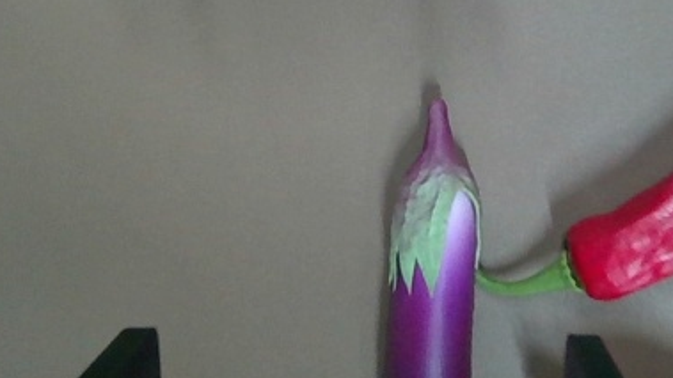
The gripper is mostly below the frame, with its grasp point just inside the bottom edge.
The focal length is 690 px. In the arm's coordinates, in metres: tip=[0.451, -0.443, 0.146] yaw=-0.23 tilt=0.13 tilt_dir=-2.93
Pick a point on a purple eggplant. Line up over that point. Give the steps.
Purple eggplant: pixel (434, 235)
Where the gripper would land: (415, 230)
Gap right in the picture ≈ 0.007 m
Gap up in the picture ≈ -0.001 m
Picture right, in the arm's axes = (cos(yaw), sin(yaw)) = (cos(-0.23), sin(-0.23)) = (0.974, -0.228)
Picture up, in the arm's axes = (-sin(yaw), cos(yaw)) = (0.228, 0.974)
Move = gap right × picture right + gap up × picture up = 0.007 × (0.974, -0.228) + (-0.001) × (0.228, 0.974) = (0.007, -0.003) m
Target = tip + move = (0.451, -0.443) + (0.007, -0.003) = (0.458, -0.446) m
Length of the move = √(0.007² + (-0.003)²) = 0.008 m
Lined up before moving (within 0.02 m)? 0.008 < 0.02, so yes
